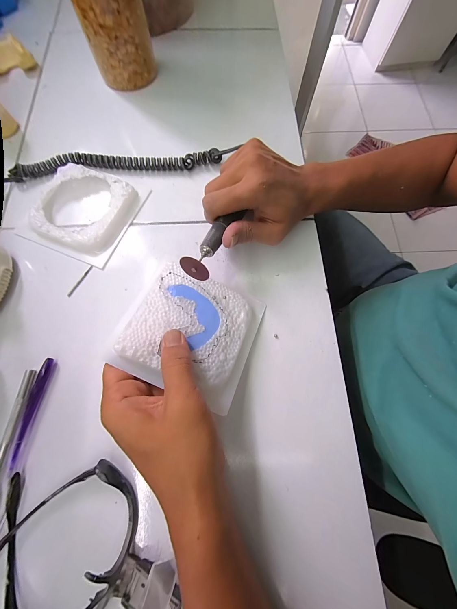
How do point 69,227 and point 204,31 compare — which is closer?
point 69,227

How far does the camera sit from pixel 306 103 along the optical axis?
1265 mm

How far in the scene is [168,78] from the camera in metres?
0.387

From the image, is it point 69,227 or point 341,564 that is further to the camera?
point 69,227

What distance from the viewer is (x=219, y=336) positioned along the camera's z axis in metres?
0.229

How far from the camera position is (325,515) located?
223 millimetres

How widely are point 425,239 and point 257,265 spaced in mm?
1332

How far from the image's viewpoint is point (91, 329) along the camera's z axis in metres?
0.263

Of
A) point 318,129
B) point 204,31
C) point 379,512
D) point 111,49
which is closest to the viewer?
point 111,49

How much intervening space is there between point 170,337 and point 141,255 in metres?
0.137

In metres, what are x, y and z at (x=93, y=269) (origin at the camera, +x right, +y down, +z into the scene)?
(-0.161, -0.041, 0.283)

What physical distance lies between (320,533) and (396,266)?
51.5 centimetres

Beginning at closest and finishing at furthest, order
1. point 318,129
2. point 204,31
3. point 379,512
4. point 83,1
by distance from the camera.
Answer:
1. point 83,1
2. point 204,31
3. point 379,512
4. point 318,129

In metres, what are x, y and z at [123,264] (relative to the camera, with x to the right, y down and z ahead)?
(-0.126, -0.049, 0.287)

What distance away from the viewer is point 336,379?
0.831ft

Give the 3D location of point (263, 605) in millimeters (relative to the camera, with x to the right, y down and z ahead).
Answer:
(26, 225, 177)

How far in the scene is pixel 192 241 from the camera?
298mm

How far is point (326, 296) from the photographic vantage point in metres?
0.280

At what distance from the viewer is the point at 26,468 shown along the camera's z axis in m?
0.224

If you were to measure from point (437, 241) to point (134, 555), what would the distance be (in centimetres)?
157.9

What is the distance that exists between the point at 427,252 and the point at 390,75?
4.466ft

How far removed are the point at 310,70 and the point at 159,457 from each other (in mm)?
1666

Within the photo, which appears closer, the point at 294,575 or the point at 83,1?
the point at 294,575
